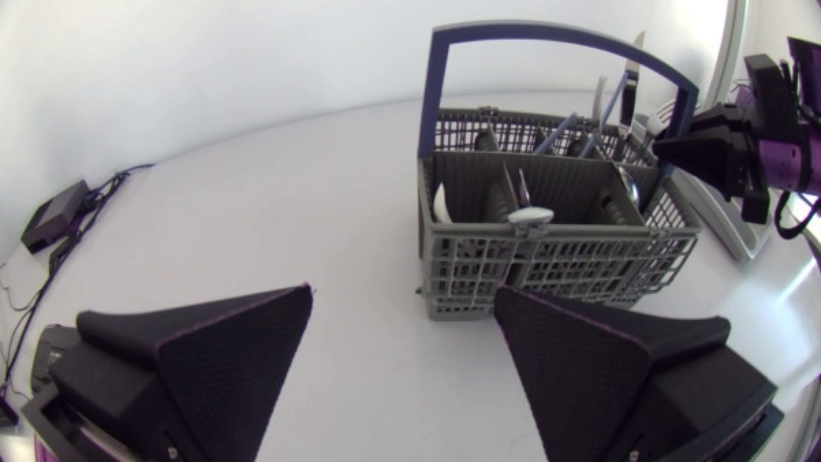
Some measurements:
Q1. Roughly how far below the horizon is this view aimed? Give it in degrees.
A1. 46

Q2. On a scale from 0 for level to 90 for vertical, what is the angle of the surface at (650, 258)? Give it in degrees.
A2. 88

